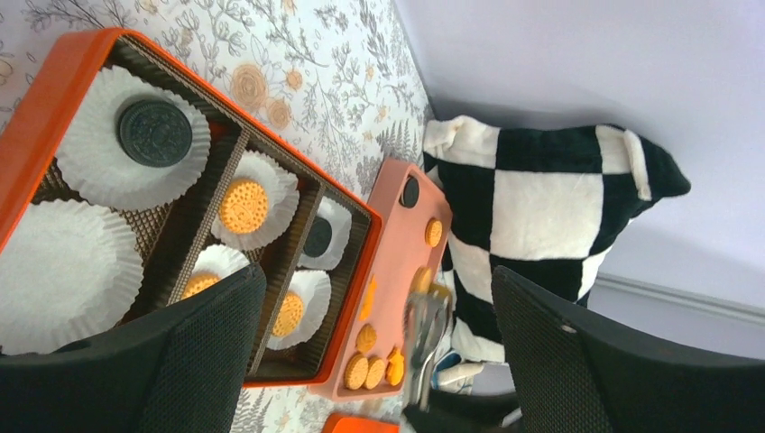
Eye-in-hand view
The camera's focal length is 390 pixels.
- Dragging the white paper liner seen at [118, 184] to the left in the image: away from the centre or toward the centre?
= away from the centre
- Scanning the gripper right-to-left across the camera view, does it line up with the white paper liner after or before crossing where it is now?
= after
